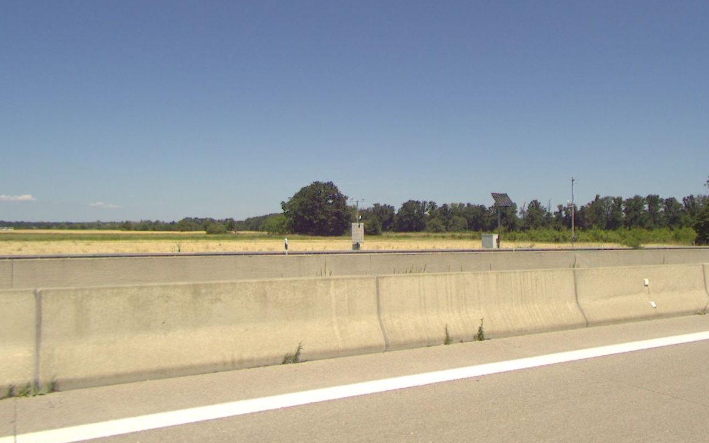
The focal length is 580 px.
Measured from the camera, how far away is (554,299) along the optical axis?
8.41 metres

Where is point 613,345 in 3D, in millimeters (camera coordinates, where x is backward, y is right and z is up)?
(-6936, 3110, -1423)

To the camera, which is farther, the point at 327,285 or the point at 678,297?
the point at 678,297

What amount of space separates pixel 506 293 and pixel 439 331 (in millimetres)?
1405

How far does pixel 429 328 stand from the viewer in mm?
7056

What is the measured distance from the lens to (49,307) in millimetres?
5111

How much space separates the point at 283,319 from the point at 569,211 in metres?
37.4

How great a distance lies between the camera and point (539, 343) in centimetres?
693

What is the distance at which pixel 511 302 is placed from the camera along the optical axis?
7954 millimetres

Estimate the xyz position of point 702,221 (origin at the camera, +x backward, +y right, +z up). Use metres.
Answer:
(-67.78, 40.96, -0.01)

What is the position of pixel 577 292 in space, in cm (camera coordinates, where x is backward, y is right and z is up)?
(-869, 335, -102)

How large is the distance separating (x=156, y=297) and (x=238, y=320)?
89 centimetres

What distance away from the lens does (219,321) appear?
5.85m

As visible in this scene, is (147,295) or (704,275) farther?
(704,275)

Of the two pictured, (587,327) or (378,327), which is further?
(587,327)

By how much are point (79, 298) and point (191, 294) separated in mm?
1003

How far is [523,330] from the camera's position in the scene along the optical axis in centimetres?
777

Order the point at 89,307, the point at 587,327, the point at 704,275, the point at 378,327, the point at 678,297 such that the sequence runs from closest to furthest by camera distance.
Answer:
the point at 89,307 < the point at 378,327 < the point at 587,327 < the point at 678,297 < the point at 704,275

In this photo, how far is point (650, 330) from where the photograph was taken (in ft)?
26.1

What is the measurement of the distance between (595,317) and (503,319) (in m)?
1.84

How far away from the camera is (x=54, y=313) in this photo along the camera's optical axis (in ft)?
16.8

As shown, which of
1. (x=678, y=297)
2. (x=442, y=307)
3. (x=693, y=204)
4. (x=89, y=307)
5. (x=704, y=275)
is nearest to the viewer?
(x=89, y=307)

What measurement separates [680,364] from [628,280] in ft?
11.4
